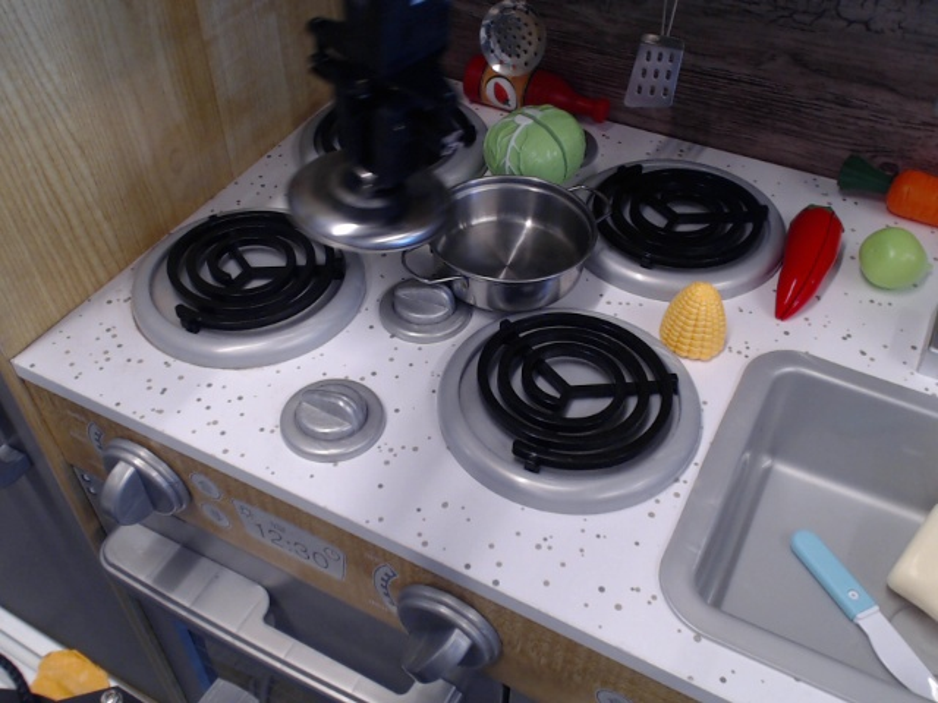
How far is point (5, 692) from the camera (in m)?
0.251
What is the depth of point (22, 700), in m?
0.249
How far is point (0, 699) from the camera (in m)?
0.250
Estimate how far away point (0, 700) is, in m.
0.249
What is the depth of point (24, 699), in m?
0.250
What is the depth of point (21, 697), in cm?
25.0
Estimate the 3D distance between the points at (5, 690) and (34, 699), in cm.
0.9
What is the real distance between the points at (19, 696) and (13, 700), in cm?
0.2
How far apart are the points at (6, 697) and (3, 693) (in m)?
0.002
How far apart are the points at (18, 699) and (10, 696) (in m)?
0.002
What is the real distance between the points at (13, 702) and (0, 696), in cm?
0.5
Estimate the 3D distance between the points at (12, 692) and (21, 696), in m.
0.003
